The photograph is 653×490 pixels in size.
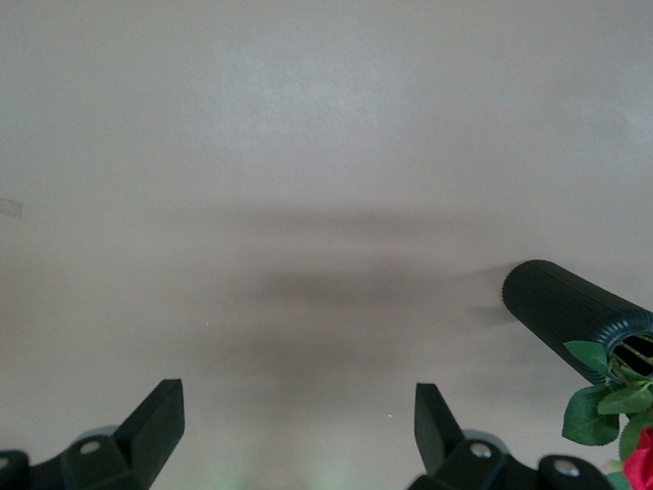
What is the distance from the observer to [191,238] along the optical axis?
544 mm

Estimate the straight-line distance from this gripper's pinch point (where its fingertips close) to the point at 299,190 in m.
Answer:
0.395

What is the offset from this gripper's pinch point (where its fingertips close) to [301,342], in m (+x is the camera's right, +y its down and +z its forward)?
(-0.030, 0.083, 0.424)

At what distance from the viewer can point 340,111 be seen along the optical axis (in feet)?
1.680

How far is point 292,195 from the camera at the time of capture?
53.5cm

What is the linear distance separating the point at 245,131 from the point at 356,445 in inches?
20.13

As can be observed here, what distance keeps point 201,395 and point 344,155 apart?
16.45 inches

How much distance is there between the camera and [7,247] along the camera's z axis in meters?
0.537

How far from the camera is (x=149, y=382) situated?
0.594 metres

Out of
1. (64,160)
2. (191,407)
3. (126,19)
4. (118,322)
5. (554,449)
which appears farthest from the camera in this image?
(554,449)

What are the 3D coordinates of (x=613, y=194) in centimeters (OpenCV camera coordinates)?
(40.2, -7.4, 55.2)

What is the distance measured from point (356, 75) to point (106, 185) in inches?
14.15

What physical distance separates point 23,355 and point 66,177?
0.915 ft

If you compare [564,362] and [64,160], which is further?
[564,362]

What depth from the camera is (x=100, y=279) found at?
1.813 feet

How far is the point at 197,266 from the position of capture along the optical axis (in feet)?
1.818

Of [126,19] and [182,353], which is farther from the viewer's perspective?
[182,353]

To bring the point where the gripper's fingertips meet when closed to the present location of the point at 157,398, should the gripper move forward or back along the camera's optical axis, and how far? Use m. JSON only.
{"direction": "back", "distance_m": 0.033}

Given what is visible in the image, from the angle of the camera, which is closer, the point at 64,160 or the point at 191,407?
the point at 64,160

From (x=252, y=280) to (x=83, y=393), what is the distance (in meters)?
0.320

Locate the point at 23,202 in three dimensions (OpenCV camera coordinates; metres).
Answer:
(-0.409, -0.059, 0.524)

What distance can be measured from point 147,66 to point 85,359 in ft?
1.396

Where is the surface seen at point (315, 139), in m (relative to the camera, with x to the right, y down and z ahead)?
(-0.018, -0.141, 0.519)

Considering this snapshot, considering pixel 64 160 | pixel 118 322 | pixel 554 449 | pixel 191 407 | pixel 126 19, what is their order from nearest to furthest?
pixel 126 19 → pixel 64 160 → pixel 118 322 → pixel 191 407 → pixel 554 449

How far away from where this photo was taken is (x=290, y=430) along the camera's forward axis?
0.624 meters

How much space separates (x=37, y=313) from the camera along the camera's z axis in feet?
1.842

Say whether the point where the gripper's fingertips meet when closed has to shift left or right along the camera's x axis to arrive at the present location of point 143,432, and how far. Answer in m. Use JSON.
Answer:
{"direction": "left", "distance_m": 0.045}
